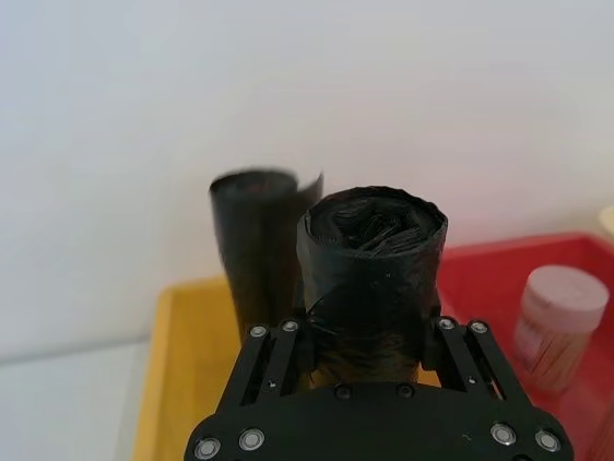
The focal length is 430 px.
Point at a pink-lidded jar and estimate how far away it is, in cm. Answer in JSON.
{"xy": [564, 299], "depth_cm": 28.2}
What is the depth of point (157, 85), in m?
0.270
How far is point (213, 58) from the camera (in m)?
0.272
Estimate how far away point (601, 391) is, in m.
0.326
